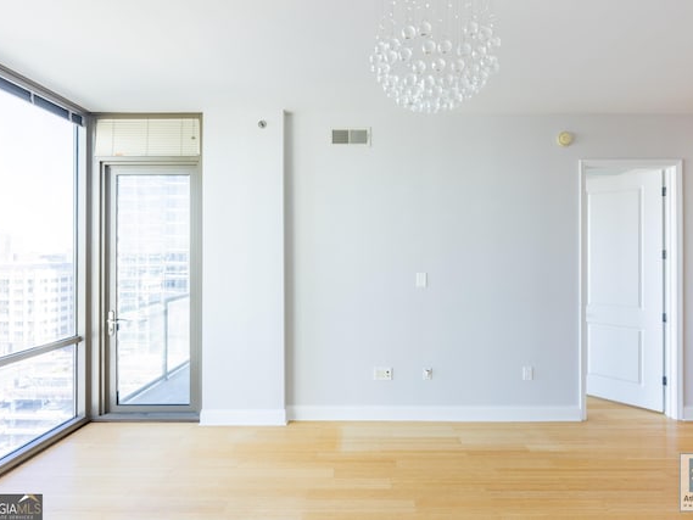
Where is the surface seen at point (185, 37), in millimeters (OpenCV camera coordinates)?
(-946, -1314, 2391)

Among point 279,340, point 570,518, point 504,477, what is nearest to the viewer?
point 570,518

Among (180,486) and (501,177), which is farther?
(501,177)

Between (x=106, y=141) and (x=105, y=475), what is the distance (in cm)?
270

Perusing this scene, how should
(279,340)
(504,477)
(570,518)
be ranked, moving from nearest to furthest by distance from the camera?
(570,518) → (504,477) → (279,340)

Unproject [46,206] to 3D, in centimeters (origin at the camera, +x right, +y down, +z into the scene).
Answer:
(-241, -43, 329)

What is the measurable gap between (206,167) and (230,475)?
8.04 feet

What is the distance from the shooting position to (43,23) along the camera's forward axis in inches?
89.5

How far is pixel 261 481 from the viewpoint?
8.72 feet

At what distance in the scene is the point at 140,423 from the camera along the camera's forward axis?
3583mm

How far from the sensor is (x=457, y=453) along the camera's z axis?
2986mm

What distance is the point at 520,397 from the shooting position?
11.7 ft

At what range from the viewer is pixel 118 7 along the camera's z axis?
2.12 metres

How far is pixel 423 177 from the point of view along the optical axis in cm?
358

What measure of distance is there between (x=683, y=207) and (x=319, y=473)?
385 cm

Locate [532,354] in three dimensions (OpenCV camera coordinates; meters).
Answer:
(1.67, 0.85, 3.58)

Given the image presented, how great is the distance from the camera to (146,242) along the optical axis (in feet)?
12.2

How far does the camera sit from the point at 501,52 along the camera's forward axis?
252cm

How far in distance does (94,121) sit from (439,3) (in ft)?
10.4

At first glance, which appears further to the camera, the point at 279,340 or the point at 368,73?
the point at 279,340

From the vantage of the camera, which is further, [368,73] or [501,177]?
[501,177]

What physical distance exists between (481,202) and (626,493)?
2322 mm

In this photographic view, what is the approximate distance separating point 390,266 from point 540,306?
1.39m
